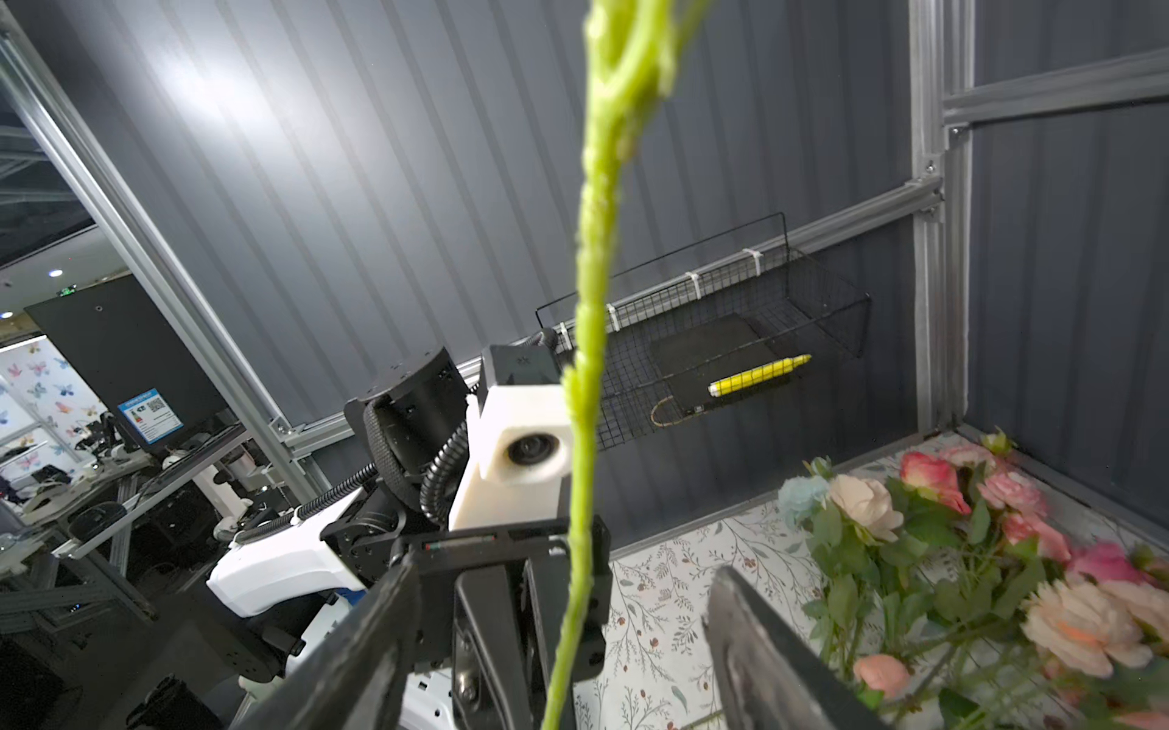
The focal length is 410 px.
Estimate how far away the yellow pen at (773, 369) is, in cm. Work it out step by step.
Real span ≈ 12.7 cm
Edge pixels: (708, 391), (811, 357)
Apparent span = √((811 - 708)² + (391 - 357)²) = 108 px
Depth = focal length · real span / apparent span = 410 · 12.7 / 108 = 48.2 cm
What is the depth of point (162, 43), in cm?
46.1
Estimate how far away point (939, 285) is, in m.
0.620
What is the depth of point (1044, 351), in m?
0.540
